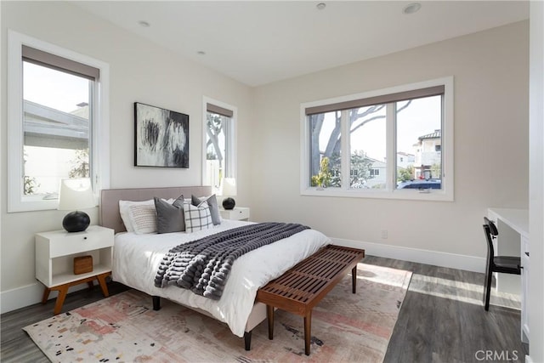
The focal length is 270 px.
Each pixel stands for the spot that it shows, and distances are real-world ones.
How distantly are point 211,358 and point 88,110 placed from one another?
2872 millimetres

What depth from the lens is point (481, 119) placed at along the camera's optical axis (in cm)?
329

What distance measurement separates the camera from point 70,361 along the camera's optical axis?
1.71 metres

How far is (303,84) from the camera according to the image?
467cm

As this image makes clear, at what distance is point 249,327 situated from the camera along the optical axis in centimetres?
181

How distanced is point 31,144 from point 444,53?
4848 millimetres

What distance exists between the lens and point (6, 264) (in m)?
2.35

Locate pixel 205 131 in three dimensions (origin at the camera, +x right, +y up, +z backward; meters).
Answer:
(-1.07, 0.80, -4.26)

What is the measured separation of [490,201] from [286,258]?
8.99 feet

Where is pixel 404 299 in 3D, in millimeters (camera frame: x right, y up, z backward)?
(1282, -1146, -2580)

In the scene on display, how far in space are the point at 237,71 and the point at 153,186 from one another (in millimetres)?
2385

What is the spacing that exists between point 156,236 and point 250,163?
277 cm

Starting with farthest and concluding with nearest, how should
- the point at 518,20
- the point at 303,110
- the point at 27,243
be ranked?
the point at 303,110 > the point at 518,20 > the point at 27,243

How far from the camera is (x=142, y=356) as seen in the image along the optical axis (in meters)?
1.76

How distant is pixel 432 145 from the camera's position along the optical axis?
3684 mm

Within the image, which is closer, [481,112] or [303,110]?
[481,112]

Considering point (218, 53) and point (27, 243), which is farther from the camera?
point (218, 53)

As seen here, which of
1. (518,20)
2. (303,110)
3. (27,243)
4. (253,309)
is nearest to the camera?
(253,309)

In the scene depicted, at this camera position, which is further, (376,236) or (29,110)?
(376,236)

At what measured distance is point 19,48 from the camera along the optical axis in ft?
7.90

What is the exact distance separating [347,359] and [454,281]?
2.00m

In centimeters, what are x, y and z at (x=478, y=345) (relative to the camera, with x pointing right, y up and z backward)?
(146, -116, -188)

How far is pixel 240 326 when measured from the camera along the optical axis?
176cm
